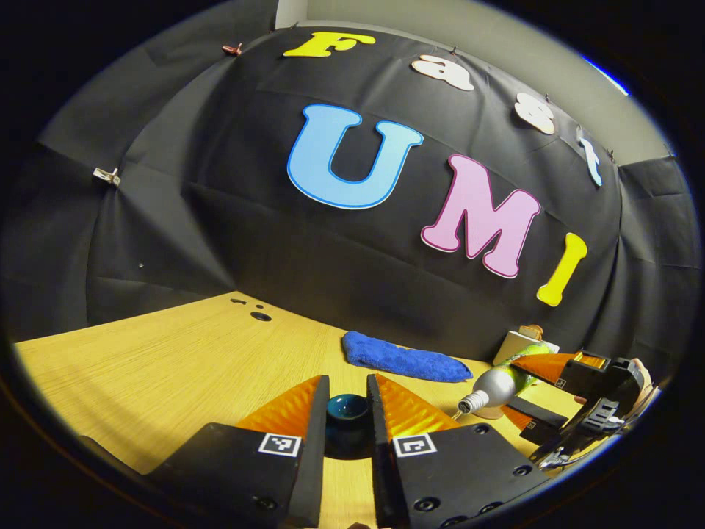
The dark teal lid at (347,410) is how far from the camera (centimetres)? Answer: 10.4 cm
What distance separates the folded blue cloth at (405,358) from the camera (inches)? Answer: 19.6 in
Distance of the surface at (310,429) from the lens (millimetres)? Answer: 73 mm
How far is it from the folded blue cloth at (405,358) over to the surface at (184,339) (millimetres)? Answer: 459 mm
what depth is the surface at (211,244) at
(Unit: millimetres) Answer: 596 mm
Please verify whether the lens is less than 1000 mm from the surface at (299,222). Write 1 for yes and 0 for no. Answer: 1
